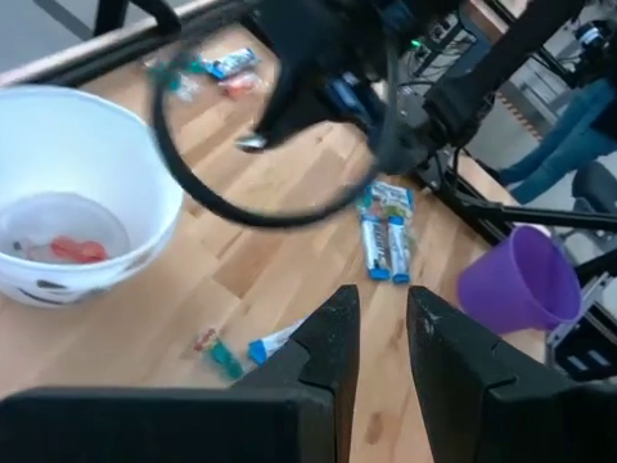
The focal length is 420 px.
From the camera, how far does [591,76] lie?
149.4 cm

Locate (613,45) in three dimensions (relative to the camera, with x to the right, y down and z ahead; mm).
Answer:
(1098, -670, 1388)

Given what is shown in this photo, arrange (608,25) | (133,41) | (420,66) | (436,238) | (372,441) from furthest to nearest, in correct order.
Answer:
(420,66)
(608,25)
(436,238)
(133,41)
(372,441)

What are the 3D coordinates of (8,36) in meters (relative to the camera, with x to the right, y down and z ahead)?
(-1.005, -0.656, 1.498)

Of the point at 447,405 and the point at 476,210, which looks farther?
the point at 476,210

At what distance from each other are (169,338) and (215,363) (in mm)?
48

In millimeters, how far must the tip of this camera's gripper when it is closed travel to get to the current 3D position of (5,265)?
249

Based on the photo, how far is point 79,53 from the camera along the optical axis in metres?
0.477

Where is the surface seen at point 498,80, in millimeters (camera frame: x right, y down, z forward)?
(250, -199, 526)

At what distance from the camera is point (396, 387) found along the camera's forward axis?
48.0 cm

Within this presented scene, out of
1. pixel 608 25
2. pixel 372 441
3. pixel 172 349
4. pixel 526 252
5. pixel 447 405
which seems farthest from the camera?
pixel 608 25

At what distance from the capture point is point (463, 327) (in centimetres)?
7.8

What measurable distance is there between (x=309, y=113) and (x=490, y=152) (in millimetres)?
2969

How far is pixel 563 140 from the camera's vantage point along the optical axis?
5.683 feet

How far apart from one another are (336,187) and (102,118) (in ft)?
1.056

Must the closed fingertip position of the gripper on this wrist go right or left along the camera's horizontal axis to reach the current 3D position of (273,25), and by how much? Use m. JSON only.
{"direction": "left", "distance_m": 0.040}

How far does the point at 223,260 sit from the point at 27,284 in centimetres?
19.5

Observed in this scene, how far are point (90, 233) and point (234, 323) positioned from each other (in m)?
0.156

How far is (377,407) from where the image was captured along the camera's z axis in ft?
1.494

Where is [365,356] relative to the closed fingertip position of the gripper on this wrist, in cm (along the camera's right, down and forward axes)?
(4.7, 12.6, 37.2)

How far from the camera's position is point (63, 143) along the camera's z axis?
0.358 metres

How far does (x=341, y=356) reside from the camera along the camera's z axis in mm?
67

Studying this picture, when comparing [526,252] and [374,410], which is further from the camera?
[526,252]

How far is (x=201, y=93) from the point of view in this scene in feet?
1.816

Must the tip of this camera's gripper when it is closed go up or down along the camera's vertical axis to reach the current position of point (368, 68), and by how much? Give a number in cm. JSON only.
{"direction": "up", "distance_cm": 12.1}

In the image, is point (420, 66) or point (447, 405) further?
point (420, 66)

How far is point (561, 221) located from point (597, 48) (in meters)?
1.062
